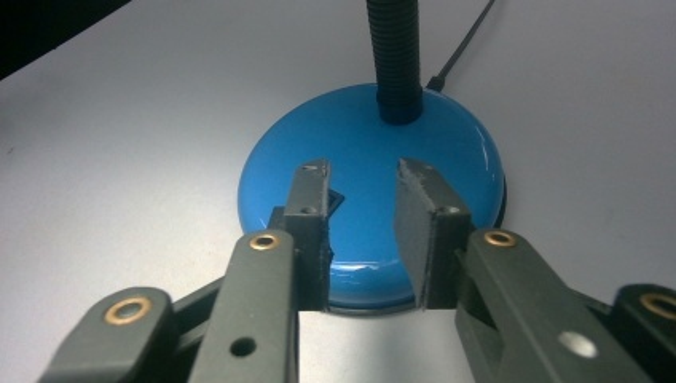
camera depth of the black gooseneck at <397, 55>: 16 centimetres
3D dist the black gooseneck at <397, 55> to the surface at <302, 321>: 13 centimetres
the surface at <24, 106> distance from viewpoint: 34 centimetres
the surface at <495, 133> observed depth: 20 centimetres
